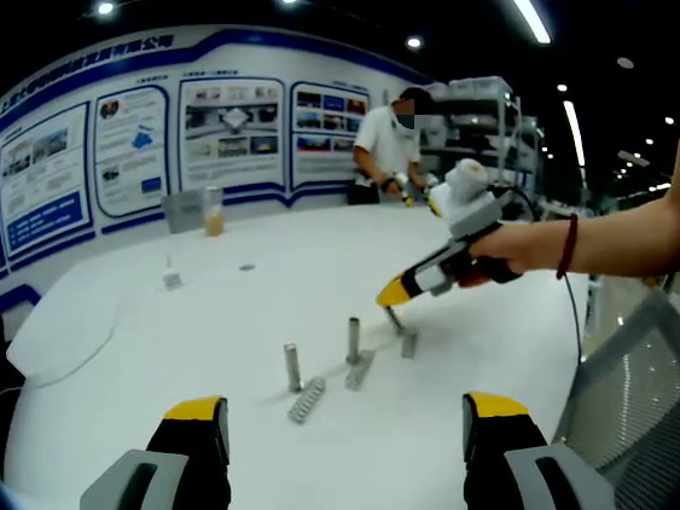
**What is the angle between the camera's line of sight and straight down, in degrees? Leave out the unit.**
71

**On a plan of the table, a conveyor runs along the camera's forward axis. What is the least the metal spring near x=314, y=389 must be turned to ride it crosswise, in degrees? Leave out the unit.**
73

